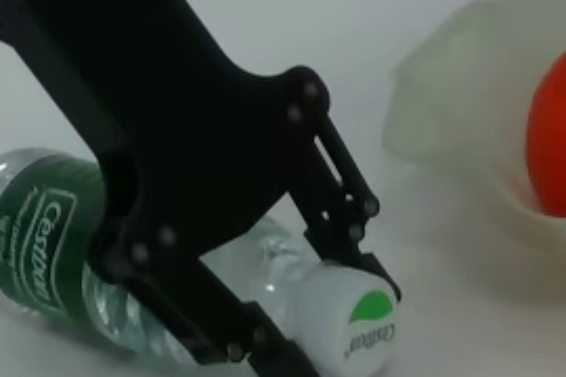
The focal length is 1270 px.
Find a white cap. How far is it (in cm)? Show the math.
Position in the image: (344, 311)
Edge pixels: (293, 319), (398, 330)
Span in pixels = √((398 - 293)² + (330 - 319)²) = 106 px
Actual span ≈ 3.1 cm
Distance from the camera = focal length × actual span / span in pixels = 1270 × 3.1 / 106 = 37.1 cm
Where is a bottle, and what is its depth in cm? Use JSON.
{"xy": [28, 212], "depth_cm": 43.8}
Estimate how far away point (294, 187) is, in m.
0.369
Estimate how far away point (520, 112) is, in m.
0.496
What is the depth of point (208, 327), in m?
0.345
